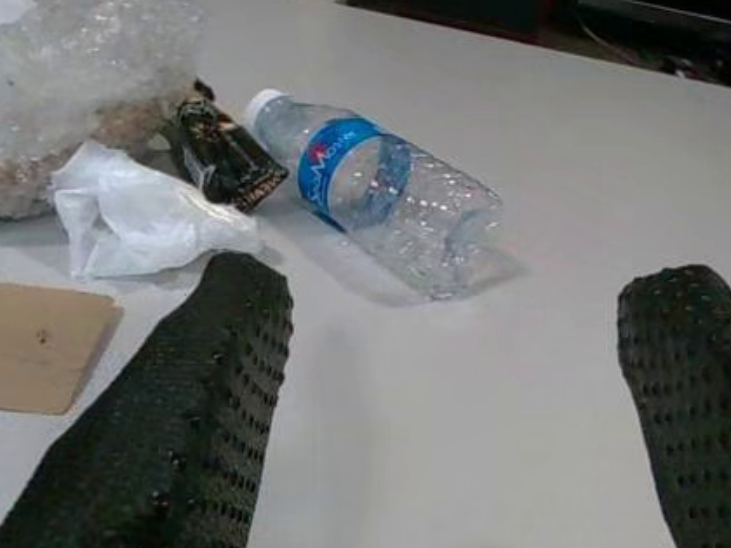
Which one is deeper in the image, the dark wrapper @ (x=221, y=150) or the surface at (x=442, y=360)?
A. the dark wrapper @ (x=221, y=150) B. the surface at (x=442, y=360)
A
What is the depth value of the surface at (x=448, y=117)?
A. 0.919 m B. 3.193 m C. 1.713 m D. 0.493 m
D
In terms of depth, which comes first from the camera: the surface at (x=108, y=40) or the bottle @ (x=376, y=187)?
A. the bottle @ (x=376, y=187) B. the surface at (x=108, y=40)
B
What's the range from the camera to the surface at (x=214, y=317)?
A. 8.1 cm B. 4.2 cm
A
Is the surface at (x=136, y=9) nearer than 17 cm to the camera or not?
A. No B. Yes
A
